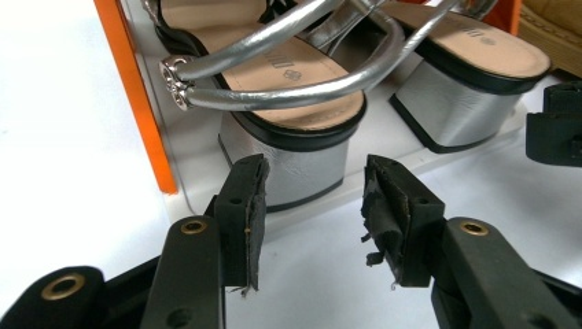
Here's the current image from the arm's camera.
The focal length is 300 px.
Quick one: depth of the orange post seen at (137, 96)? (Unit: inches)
about 4.7 in
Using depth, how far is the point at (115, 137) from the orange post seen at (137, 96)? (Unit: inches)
about 2.3 in
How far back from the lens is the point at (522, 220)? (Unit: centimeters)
about 16.7 cm
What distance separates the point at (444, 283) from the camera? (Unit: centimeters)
about 6.8 cm
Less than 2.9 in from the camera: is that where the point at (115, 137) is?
no
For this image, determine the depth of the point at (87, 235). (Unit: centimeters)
about 13.2 cm
